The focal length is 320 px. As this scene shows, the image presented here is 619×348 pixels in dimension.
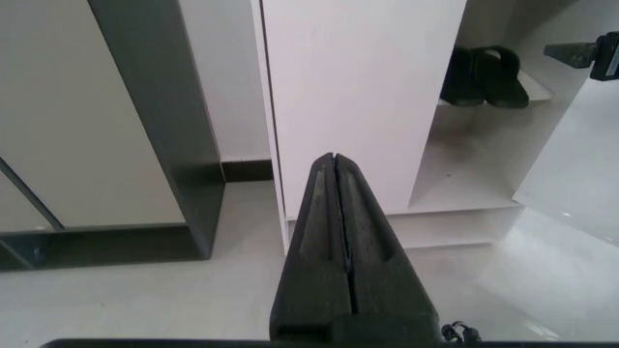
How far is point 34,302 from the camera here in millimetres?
470

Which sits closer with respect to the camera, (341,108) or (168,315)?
(341,108)

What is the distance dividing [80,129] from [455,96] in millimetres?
419

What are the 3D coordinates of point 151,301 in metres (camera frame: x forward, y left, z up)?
(0.469, 0.235, -0.188)

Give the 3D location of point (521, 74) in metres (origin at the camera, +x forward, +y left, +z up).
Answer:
(0.408, -0.277, 0.131)

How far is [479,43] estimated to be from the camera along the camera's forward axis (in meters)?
0.47

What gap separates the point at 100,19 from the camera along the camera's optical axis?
0.26 metres

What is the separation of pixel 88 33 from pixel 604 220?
596 mm

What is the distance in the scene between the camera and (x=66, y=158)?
1.157 ft

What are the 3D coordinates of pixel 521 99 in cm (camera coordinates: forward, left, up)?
(36.7, -24.9, 9.0)

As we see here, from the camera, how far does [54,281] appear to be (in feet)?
1.62

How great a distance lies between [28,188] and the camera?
0.38 m

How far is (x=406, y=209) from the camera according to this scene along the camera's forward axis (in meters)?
0.45

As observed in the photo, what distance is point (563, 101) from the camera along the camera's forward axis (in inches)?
14.06

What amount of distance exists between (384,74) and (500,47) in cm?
21.7

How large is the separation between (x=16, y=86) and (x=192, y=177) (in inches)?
8.37

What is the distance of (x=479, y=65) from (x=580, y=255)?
0.38 m

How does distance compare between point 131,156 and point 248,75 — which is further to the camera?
point 248,75

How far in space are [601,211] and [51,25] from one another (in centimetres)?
61.0

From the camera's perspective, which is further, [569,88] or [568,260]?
[568,260]

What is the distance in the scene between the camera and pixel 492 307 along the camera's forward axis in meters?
0.46
